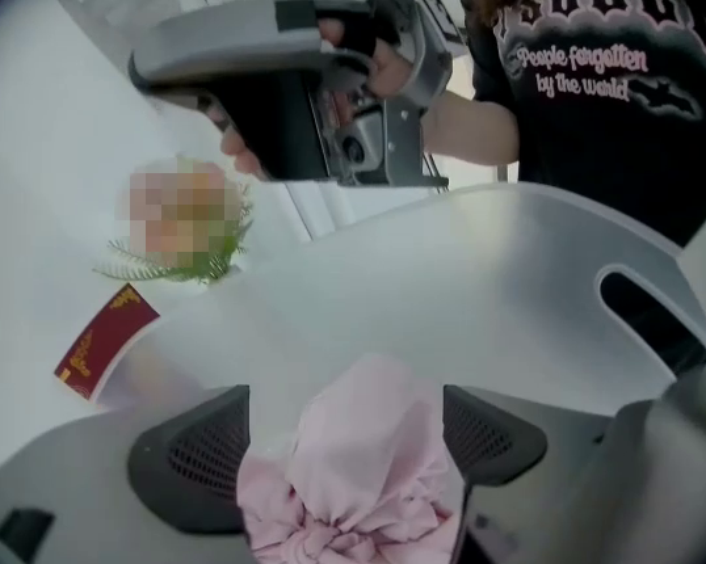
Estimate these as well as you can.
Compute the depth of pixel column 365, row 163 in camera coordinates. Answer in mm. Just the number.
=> 131
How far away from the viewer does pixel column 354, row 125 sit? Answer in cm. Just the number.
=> 11.2
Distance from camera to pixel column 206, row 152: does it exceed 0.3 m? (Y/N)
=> Y.
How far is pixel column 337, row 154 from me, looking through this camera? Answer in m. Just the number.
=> 0.144
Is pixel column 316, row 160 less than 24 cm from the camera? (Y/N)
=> Y.
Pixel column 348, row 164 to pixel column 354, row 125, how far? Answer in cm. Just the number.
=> 3.4
